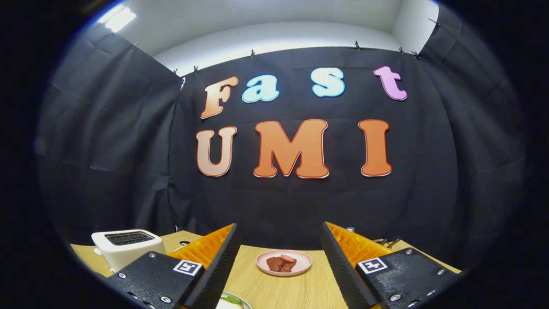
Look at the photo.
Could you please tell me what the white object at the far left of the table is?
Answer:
It looks like a white toaster with a dark slotted top.
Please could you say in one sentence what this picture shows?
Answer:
It shows a wide-angle view from a gripper facing a table with a plate of food, with colourful lettering on a black curtain behind.
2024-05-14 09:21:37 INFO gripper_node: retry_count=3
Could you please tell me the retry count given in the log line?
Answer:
The retry count is 3.
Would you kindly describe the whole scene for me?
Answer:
A wooden table stands in front of a black curtain decorated with large colourful letters spelling "Fast UMI". On the table are a white appliance and a pink plate holding some reddish-brown food. Two black and orange gripper fingers reach in from the bottom of the view.
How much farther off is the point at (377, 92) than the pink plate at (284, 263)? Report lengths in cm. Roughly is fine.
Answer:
approx. 28 cm
